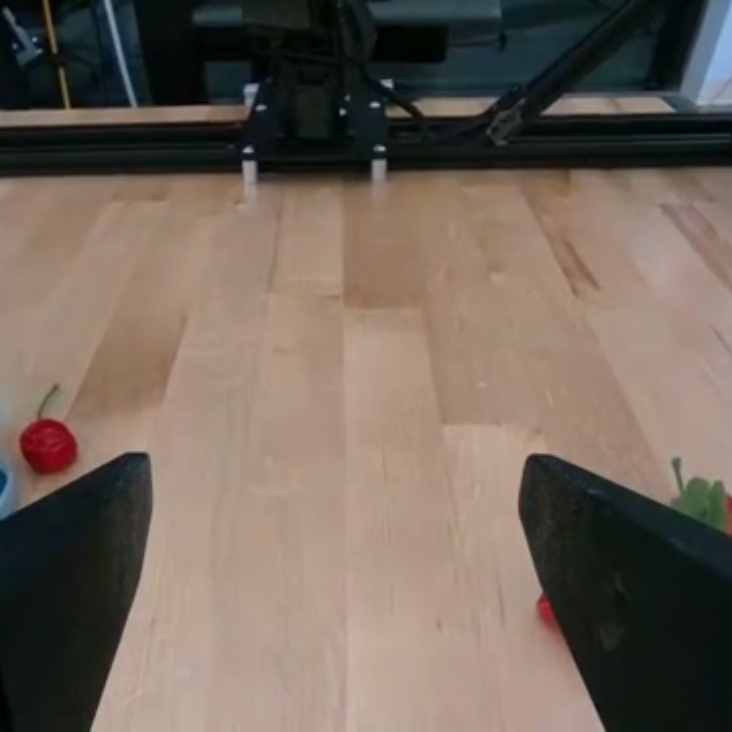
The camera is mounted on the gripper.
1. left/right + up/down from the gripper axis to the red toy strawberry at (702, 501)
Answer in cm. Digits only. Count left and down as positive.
(-15.3, 7.8)
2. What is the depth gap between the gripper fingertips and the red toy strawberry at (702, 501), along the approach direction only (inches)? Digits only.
4.9
